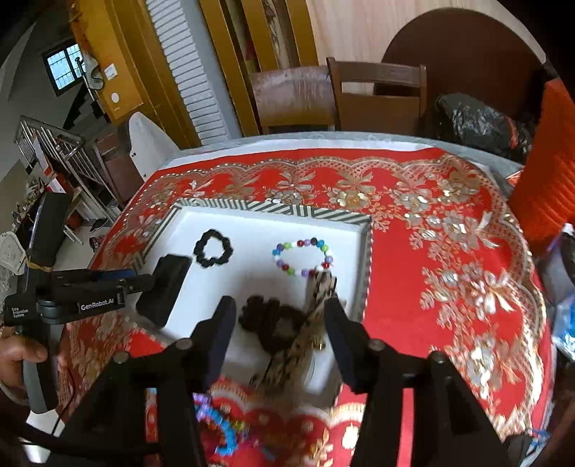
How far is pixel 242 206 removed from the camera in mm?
335

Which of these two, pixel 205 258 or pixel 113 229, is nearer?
pixel 205 258

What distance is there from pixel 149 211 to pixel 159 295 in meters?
0.268

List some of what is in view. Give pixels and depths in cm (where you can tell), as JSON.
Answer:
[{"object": "bead bracelet", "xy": [305, 257]}, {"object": "cloth", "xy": [449, 252], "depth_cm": 24.2}, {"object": "dark scrunchie", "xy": [273, 323], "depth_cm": 21.8}, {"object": "leopard band", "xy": [318, 316]}]

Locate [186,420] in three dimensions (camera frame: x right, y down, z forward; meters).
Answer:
(-0.025, 0.048, 0.042)

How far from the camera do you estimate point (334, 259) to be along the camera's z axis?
0.900 ft

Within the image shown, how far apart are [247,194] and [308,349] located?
0.291 meters

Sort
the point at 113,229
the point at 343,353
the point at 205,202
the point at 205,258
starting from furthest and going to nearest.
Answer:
the point at 113,229 → the point at 205,202 → the point at 205,258 → the point at 343,353

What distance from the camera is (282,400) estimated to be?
18.7cm

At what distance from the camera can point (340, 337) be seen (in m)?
0.089

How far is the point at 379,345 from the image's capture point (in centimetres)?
7.5

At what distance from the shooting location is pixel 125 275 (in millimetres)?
226

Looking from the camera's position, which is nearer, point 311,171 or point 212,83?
point 311,171

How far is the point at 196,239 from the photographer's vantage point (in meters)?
0.347

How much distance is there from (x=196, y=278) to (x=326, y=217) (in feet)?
0.666

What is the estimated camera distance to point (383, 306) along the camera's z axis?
22.6 centimetres

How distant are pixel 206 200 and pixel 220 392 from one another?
290mm

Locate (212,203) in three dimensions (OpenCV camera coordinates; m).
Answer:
(-0.109, -0.070, 0.355)
